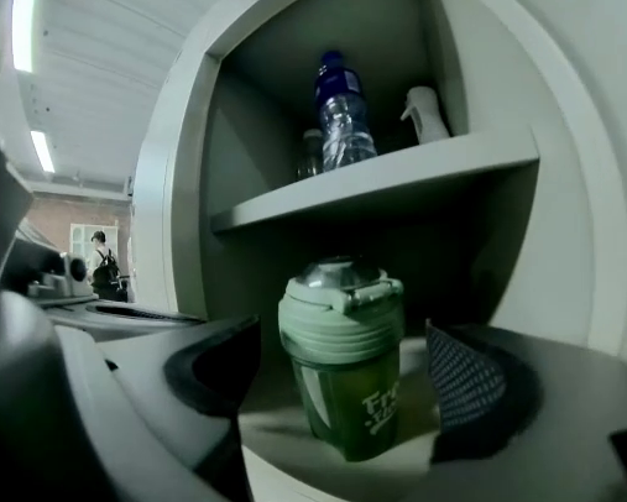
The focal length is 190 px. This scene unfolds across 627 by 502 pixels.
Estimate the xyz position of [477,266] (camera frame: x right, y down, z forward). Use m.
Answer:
(0.241, 0.029, 0.215)

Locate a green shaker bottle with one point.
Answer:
(343, 374)

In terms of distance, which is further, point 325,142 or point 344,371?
point 325,142

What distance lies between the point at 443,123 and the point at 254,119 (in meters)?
0.301

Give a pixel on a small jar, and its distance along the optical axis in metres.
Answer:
(309, 150), 0.314 metres

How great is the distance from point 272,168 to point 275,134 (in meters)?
0.069

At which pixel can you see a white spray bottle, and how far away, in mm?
(426, 115), 208 mm

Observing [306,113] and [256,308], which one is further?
[306,113]

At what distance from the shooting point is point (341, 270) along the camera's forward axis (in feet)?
0.385

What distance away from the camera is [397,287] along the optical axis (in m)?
0.105

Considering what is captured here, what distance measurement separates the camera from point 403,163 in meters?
0.090

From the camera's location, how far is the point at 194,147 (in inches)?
6.27

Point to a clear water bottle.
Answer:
(343, 115)

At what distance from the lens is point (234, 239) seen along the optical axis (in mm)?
231

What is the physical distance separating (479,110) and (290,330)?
23.4cm

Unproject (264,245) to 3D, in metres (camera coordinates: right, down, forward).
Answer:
(-0.071, -0.007, 0.269)

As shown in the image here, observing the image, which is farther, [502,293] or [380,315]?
[502,293]

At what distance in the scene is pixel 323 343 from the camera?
0.098 m

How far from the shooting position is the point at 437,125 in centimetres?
20.3

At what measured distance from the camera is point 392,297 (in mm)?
102

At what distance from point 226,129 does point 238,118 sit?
0.032 meters
